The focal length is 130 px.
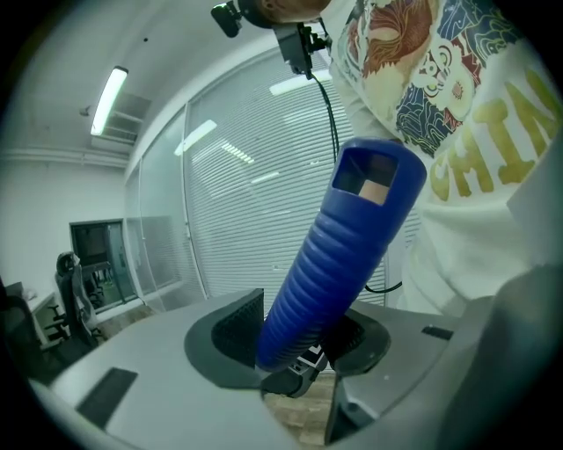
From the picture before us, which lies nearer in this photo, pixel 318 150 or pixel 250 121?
pixel 318 150

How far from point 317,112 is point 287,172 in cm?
36.0

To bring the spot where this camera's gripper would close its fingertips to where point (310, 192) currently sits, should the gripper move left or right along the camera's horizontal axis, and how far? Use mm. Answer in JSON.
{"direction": "right", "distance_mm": 102}

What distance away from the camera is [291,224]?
0.647m

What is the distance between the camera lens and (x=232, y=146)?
0.716 m

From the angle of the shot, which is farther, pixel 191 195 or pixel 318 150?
pixel 191 195

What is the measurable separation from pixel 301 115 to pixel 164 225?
57.77 inches

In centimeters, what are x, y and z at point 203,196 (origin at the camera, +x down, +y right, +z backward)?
(-20.8, -57.4, -81.9)

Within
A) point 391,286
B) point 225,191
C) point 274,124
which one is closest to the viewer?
point 391,286

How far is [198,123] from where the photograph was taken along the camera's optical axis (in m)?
0.812

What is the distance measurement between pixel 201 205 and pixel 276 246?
625mm

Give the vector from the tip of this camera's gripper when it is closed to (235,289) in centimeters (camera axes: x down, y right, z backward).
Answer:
(37.0, -35.0, -69.3)

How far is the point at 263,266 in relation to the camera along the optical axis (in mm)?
717

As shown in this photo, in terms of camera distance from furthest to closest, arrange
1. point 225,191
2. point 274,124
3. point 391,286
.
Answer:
point 225,191, point 274,124, point 391,286

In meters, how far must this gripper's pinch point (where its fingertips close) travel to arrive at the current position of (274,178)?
0.622

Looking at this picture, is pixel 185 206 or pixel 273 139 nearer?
pixel 273 139

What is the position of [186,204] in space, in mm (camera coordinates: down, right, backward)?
(-171, -778, -876)

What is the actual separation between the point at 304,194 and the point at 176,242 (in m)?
1.142

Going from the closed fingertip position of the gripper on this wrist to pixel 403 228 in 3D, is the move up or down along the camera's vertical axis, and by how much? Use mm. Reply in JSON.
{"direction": "up", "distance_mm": 42}

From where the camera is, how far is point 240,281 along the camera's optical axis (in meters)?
0.781

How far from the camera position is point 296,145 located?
0.601 metres

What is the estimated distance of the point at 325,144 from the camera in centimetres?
55.7

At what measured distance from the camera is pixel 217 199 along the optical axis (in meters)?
0.780

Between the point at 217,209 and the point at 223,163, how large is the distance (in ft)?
0.967

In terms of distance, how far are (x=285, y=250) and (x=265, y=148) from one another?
0.562m

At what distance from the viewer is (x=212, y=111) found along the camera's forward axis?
760 mm

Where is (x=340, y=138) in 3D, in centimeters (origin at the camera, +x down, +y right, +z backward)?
(-41.4, 25.4, -53.1)
